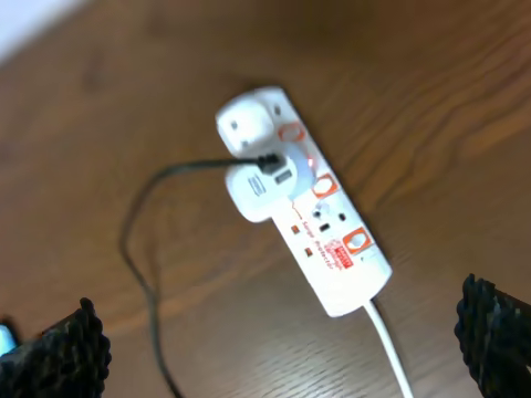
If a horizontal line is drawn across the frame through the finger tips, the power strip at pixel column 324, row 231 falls above it.
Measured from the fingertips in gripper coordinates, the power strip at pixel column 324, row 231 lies 1.8 inches to the right, 3.3 inches down and 7.8 inches forward.
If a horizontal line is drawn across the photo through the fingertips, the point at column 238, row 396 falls below it.
